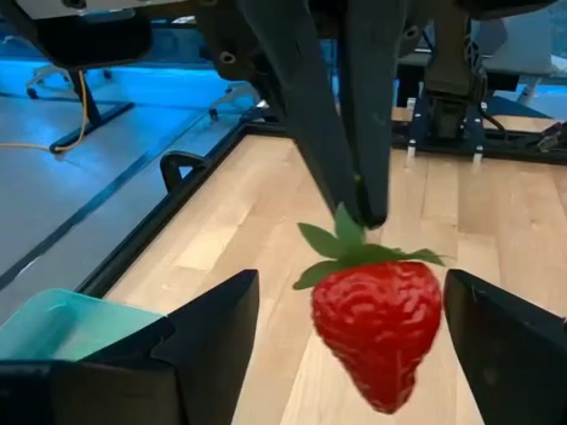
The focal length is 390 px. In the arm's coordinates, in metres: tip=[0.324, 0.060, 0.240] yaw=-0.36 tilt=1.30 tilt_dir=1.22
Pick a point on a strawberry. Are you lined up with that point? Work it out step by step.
Strawberry: pixel (378, 317)
Going straight down, the gripper lands at: (354, 291)
Gap right in the image ≈ 0.004 m
Gap up in the image ≈ -0.017 m
Image right, in the arm's axes = (cos(yaw), sin(yaw)) = (cos(-0.36), sin(-0.36)) = (0.936, -0.352)
Image up, in the arm's axes = (-sin(yaw), cos(yaw)) = (0.352, 0.936)
Move = gap right × image right + gap up × image up = 0.004 × (0.936, -0.352) + (-0.017) × (0.352, 0.936) = (-0.002, -0.017) m
Target = tip + move = (0.324, 0.060) + (-0.002, -0.017) = (0.322, 0.043) m
Length of the move = √((-0.002)² + (-0.017)²) = 0.017 m
Lined up (within 0.02 m)? 0.017 < 0.02, so yes
